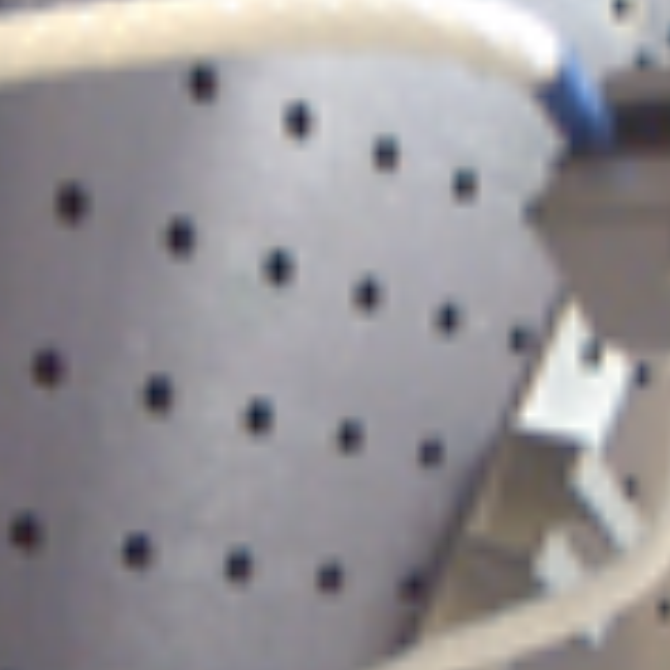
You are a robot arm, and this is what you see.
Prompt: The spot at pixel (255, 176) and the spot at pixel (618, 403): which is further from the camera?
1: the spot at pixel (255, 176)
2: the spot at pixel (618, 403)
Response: 2

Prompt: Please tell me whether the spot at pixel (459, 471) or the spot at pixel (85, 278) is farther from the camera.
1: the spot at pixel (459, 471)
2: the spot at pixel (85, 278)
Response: 1

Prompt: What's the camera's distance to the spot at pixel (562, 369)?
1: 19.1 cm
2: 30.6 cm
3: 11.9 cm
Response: 2

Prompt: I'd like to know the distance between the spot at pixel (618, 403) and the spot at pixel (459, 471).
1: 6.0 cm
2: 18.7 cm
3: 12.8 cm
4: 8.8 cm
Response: 1

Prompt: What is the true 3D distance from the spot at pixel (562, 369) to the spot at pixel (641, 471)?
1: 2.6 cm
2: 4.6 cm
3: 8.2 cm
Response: 2

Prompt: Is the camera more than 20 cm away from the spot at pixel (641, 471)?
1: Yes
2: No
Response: 1

